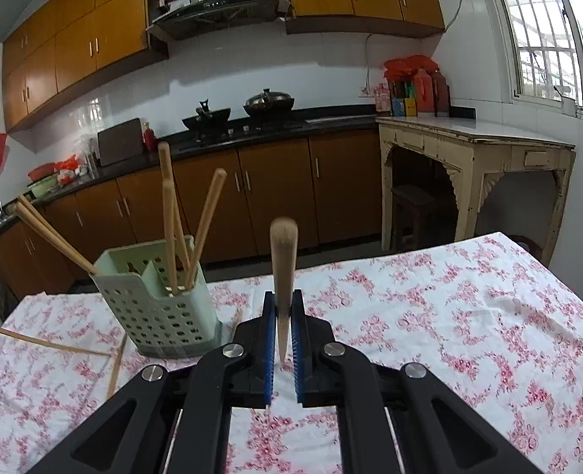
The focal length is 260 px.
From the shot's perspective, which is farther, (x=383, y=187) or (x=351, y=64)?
(x=351, y=64)

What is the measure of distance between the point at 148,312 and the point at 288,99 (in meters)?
1.49

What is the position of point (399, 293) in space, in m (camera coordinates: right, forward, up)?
(0.166, 0.372, -0.086)

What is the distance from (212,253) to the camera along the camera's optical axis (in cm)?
159.0

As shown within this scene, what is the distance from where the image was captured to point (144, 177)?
1.30 meters

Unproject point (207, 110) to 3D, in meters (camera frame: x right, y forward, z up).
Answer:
(-0.488, 1.352, 0.741)

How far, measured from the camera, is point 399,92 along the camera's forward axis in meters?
1.64

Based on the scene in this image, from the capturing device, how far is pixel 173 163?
1301 millimetres

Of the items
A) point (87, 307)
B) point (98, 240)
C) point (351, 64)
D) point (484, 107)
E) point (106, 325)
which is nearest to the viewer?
point (106, 325)

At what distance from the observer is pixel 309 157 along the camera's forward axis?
1378 mm

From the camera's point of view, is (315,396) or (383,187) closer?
(315,396)

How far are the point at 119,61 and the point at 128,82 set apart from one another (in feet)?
1.27

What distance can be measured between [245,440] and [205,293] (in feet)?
0.59

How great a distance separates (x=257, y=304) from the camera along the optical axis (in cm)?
38.8

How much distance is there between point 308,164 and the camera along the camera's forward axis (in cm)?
139.6

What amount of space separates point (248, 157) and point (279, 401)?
1.27 m

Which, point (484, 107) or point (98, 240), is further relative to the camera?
point (98, 240)

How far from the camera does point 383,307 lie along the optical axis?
1.151 feet

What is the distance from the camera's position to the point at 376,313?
34.4 cm

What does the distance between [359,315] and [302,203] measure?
1194 mm

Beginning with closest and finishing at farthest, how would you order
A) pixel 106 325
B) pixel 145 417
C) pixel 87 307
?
pixel 145 417, pixel 106 325, pixel 87 307

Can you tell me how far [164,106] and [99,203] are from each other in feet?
2.85

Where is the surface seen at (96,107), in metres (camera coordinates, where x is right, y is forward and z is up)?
(-1.610, 1.516, 1.066)
